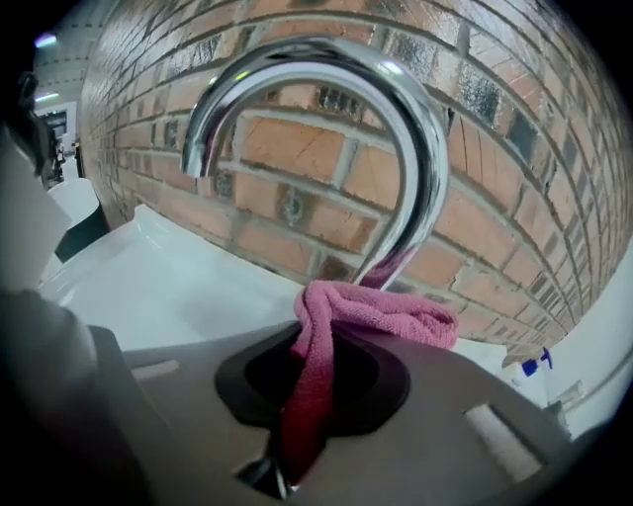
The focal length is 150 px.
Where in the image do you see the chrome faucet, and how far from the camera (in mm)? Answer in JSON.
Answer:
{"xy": [401, 128], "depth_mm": 44}

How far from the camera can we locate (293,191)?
0.477 ft

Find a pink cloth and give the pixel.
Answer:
(318, 368)

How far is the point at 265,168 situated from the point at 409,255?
0.494 feet

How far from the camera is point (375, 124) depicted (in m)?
0.098

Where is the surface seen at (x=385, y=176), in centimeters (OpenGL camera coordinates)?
(6.0, 6.5, -11.8)

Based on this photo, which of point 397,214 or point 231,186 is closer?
point 397,214

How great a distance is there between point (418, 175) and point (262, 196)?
14.9 centimetres

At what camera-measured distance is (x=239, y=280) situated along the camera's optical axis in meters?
0.202

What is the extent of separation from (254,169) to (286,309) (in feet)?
0.582

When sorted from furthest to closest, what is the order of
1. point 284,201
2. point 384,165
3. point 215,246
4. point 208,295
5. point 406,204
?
point 215,246 > point 208,295 > point 284,201 > point 384,165 > point 406,204

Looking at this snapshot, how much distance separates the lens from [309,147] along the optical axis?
12.1 cm

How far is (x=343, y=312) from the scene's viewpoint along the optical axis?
94 mm

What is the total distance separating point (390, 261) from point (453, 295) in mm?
177

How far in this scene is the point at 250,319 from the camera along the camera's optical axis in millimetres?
177

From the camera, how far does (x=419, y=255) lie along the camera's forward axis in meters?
0.147

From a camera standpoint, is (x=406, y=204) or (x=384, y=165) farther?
(x=384, y=165)

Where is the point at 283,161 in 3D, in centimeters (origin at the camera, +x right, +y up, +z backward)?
(-3.3, 8.6, -13.2)

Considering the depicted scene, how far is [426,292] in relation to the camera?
16.7 centimetres
